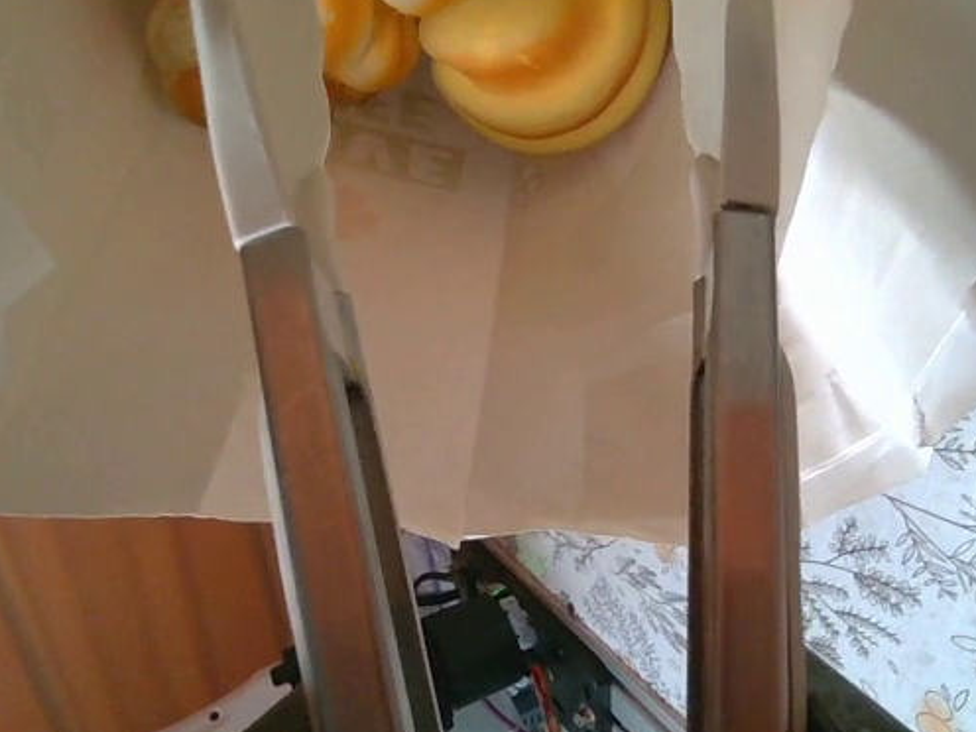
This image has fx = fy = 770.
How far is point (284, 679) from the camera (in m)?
0.43
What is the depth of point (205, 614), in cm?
73.9
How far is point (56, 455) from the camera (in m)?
0.17
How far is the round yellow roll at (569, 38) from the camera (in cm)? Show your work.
Physical size: about 5.8 cm
Edges: (443, 92), (651, 4)
Apparent size = sqrt((651 - 443)^2 + (92 - 4)^2) = 226 px
Depth = focal length * physical size / apparent size = 770 * 5.8 / 226 = 19.8 cm
